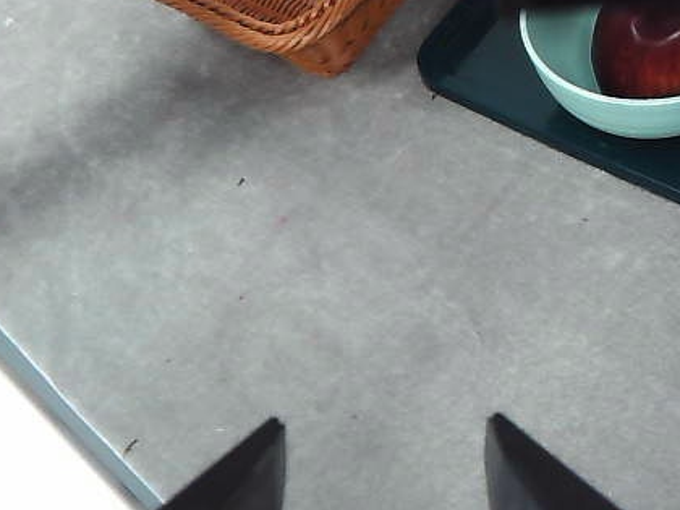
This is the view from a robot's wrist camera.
To point the jaws dead-on at the red round fruit at (659, 41), how much should they move horizontally and vertically in the tool frame? Answer: right: 12 cm and up: 5 cm
Would the gripper still be short of the red round fruit at (659, 41) after advancing 10 cm in the direction it points? Return a boolean. Answer: true
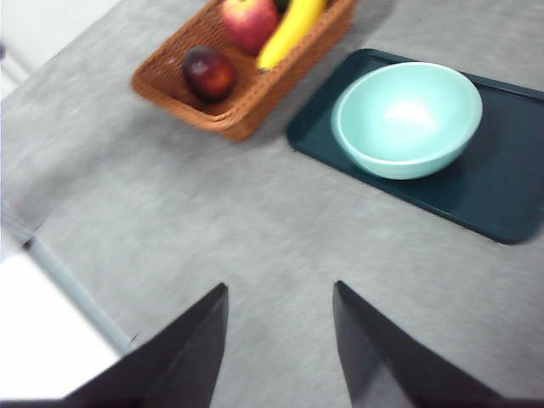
To point the jaws dead-on at the dark maroon plum at (208, 74), how much should they move horizontally and vertically in the tool frame? Answer: left: 8 cm and up: 5 cm
Would the gripper still be short of the red-orange fruit at (248, 20) after advancing 70 cm in the direction it points? Return a boolean. Answer: false
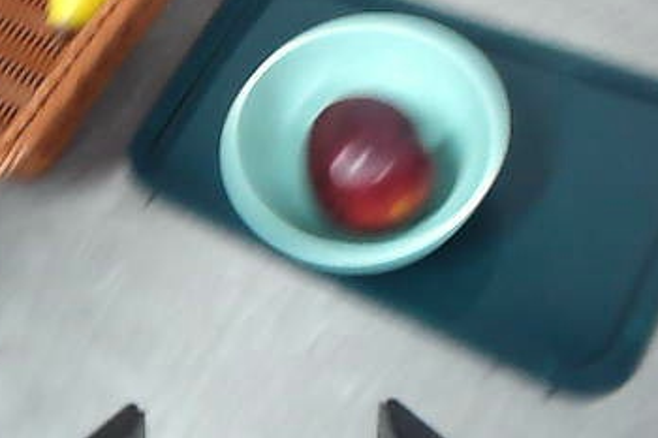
Would the gripper still be short of the teal bowl at (271, 138) after advancing 40 cm in the direction it points? Return a boolean. Answer: false
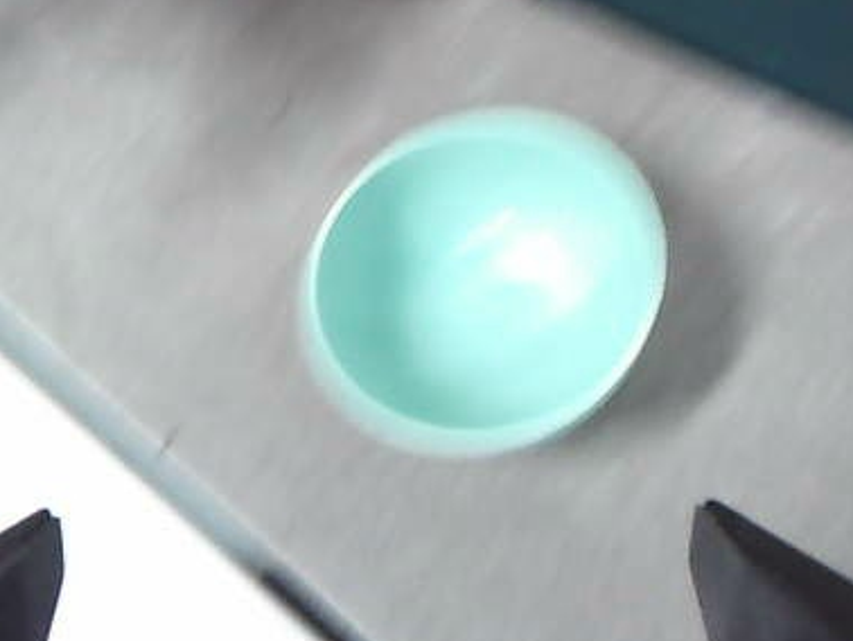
Would the gripper still be short of the teal bowl at (488, 278) after advancing 40 cm in the direction it points? Return a boolean. Answer: false
